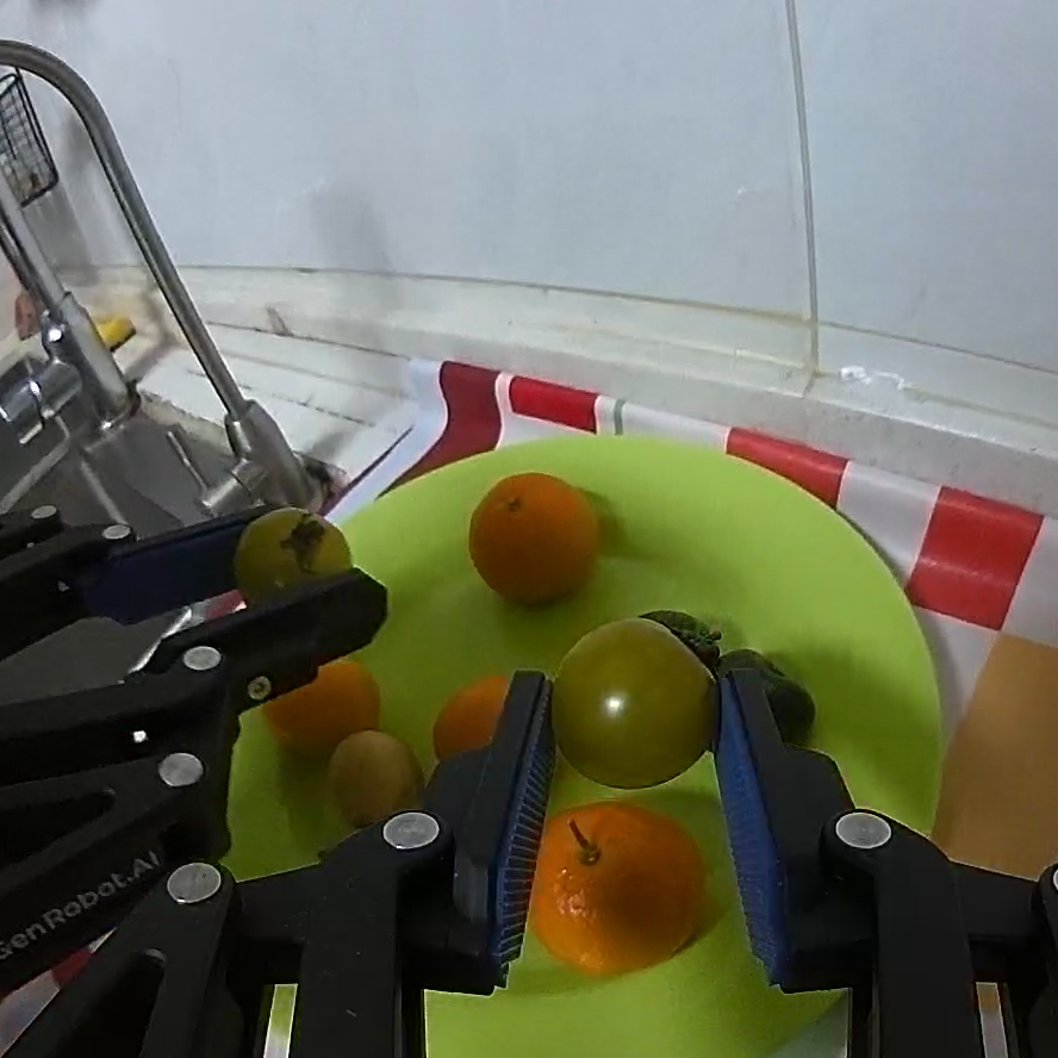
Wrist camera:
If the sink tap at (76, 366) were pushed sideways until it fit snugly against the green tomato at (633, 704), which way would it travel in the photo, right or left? Right
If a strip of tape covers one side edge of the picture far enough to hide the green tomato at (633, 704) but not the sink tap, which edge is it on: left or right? Right
